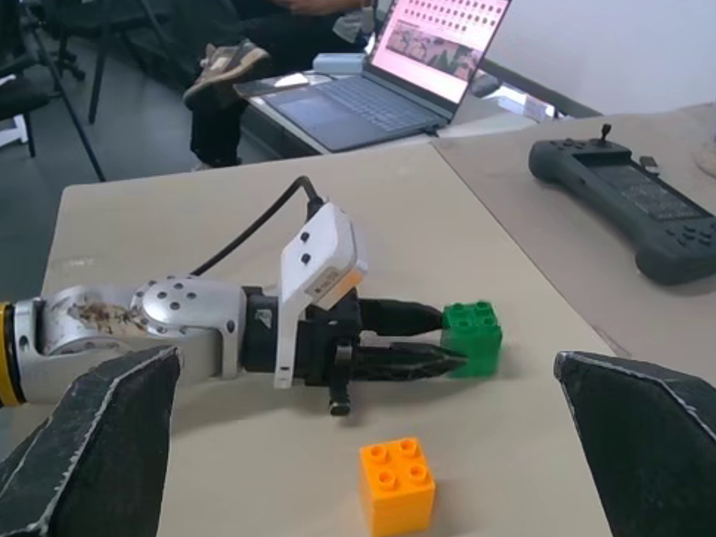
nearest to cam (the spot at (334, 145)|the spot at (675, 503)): The spot at (675, 503).
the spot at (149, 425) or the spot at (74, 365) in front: The spot at (149, 425).
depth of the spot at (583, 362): 96 millimeters.
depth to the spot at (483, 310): 370 millimeters.
